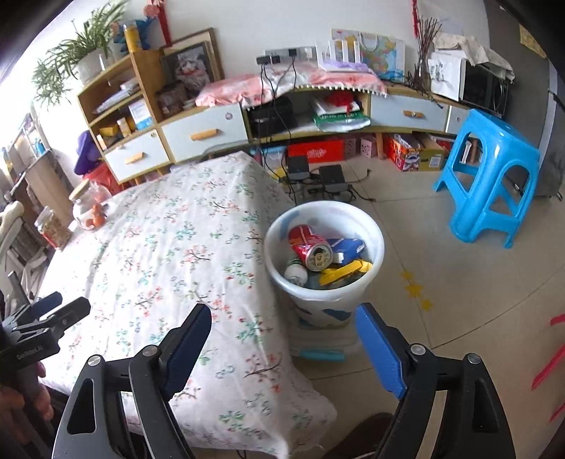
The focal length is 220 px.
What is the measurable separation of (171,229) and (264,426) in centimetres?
36.6

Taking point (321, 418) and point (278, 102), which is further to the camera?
point (278, 102)

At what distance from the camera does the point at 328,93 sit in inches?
33.28

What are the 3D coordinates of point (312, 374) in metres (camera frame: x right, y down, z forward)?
(0.070, 0.308, 0.465)

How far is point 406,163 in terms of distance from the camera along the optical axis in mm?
891

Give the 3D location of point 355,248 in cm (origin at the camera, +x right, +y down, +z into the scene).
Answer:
(12.4, 0.0, 36.4)

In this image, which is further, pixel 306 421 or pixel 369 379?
pixel 369 379

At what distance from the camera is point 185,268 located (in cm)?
31.6

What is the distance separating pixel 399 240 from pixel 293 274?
0.52 meters

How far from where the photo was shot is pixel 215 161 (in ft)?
1.73

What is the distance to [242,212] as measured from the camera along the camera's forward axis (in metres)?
0.38

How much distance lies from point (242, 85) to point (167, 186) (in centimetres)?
58.4

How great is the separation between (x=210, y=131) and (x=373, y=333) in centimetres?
94.3

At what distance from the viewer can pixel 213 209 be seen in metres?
0.40

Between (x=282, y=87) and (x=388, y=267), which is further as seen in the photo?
(x=282, y=87)

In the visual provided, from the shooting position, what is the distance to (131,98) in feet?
1.93

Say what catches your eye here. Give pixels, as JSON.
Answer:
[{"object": "potted plant", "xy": [76, 53]}, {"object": "bright blue plastic stool", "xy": [491, 180]}]

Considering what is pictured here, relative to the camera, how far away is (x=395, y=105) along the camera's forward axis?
0.74 meters
